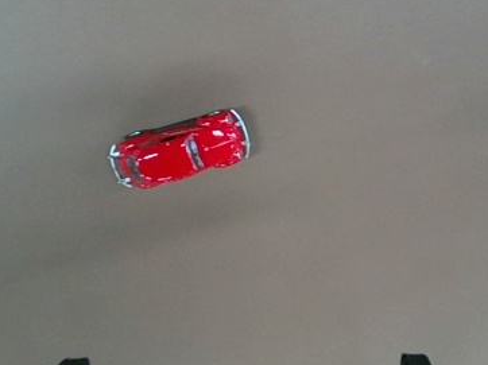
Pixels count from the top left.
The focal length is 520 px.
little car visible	1
